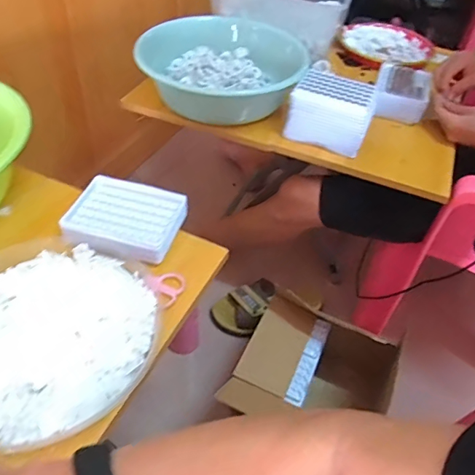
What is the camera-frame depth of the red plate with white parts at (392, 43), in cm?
107.0
